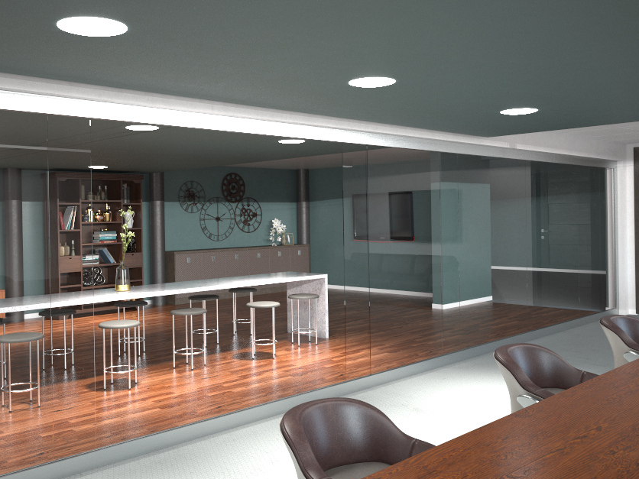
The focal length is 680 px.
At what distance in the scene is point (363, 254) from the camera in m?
5.24

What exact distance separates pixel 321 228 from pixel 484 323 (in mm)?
6411

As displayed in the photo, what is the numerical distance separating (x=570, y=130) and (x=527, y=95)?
3.41m

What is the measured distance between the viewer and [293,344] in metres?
7.06

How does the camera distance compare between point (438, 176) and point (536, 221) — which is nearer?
point (438, 176)

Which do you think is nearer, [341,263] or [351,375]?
[351,375]

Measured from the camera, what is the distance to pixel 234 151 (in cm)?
715

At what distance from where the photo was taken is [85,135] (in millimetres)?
3579

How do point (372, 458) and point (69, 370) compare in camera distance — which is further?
point (69, 370)

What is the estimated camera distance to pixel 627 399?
2.29 meters

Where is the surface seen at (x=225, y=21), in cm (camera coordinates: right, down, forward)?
(-34, -78, 240)

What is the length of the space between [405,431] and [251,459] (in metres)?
1.02

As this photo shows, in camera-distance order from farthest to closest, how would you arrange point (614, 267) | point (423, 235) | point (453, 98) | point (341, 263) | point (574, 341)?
1. point (341, 263)
2. point (614, 267)
3. point (574, 341)
4. point (423, 235)
5. point (453, 98)

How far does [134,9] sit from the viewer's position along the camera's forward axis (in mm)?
2232

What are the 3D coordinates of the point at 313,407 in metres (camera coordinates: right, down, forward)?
(-0.02, 0.51, 2.06)

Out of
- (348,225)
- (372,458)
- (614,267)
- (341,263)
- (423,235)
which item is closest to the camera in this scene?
(372,458)

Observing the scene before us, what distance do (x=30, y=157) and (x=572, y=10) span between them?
257 cm

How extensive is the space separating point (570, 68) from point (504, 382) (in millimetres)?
2863

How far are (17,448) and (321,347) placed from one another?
12.8 ft

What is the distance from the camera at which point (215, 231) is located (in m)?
11.5

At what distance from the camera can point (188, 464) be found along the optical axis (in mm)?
3674

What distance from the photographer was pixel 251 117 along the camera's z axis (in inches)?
169

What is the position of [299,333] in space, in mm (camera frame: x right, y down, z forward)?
(-209, 962, 6970)
